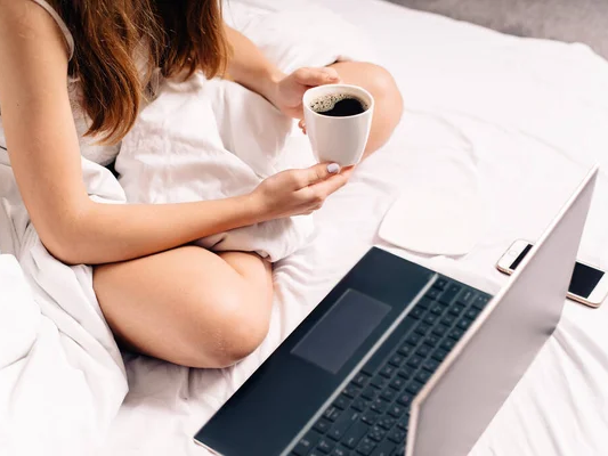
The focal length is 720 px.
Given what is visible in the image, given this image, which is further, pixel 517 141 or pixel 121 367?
pixel 517 141

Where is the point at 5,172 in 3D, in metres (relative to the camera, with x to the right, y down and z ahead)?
(-0.44, -0.08, 1.07)

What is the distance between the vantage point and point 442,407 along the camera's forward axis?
578 mm

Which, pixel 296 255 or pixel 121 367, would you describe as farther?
pixel 296 255

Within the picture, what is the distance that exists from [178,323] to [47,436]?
0.20 metres

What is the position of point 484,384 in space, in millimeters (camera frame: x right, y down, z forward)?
(181, 157, 717)

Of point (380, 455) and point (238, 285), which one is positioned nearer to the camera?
point (380, 455)

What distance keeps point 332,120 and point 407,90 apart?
645mm

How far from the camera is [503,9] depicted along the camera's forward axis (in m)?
1.89

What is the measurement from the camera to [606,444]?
86 cm

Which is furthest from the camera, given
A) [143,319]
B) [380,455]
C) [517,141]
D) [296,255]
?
[517,141]

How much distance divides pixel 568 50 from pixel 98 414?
126 centimetres

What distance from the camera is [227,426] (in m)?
0.87

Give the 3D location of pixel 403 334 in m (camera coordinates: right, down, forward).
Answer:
(0.13, 0.14, 0.94)

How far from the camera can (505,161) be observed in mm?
1321

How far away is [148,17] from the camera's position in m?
1.04

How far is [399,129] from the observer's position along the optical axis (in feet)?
4.63

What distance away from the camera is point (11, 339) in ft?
2.88

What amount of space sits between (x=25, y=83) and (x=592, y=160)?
38.1 inches

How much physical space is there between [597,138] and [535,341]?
613 mm

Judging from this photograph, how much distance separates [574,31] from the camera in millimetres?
1848

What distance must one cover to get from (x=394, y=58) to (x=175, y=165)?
71 centimetres

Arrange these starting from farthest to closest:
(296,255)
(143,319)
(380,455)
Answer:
1. (296,255)
2. (143,319)
3. (380,455)
